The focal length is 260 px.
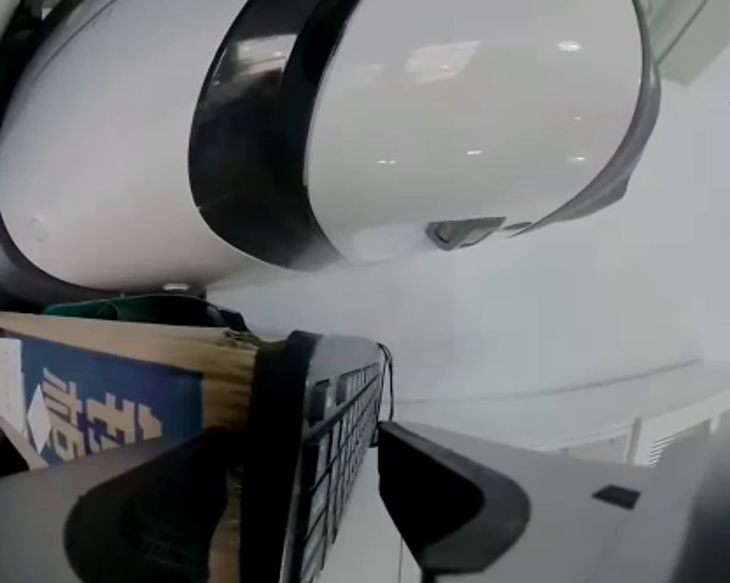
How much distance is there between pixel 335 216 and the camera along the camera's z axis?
0.800 feet

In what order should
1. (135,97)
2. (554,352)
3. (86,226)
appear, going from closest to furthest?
(135,97)
(86,226)
(554,352)

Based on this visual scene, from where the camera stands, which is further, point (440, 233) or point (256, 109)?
point (440, 233)

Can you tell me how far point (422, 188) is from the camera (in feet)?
0.744

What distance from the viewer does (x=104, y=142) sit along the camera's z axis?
13.5cm

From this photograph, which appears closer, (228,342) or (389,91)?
(228,342)

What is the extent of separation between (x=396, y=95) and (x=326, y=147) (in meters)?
0.060

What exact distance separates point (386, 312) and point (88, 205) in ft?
2.136

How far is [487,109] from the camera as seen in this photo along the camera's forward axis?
0.169 meters

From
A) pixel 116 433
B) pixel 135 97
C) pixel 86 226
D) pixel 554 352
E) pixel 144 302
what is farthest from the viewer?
pixel 554 352

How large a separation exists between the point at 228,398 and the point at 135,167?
20.3 centimetres

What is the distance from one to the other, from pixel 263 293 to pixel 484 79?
0.725 metres

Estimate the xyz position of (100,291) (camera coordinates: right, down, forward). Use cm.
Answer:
(-40.9, -0.3, 29.0)

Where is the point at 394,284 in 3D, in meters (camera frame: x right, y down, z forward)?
(0.080, -0.019, 0.718)

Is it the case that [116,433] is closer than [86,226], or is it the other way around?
[116,433]

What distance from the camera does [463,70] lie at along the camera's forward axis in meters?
0.151

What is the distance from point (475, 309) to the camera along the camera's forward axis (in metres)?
0.692

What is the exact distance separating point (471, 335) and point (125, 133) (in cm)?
75.7

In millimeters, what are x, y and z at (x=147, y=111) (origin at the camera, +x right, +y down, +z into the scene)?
(-150, -136, 131)

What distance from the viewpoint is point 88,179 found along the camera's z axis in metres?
0.148

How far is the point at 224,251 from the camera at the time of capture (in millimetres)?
272

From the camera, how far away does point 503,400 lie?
62.4 centimetres

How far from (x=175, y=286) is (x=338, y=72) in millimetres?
416
